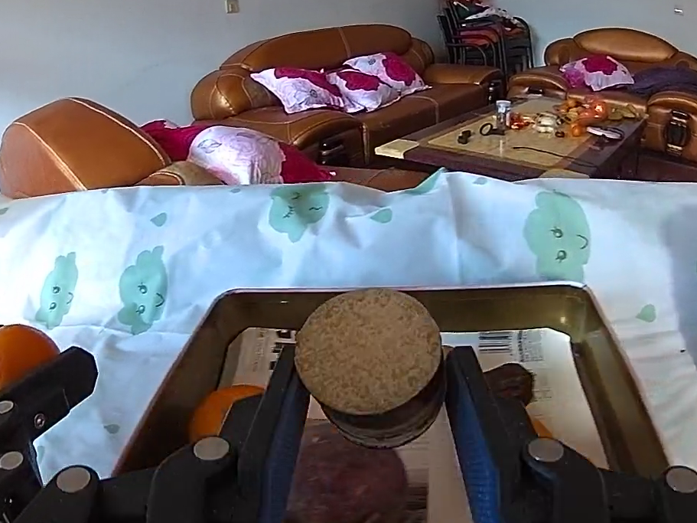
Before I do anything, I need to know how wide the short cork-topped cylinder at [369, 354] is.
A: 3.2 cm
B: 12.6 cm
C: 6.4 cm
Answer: A: 3.2 cm
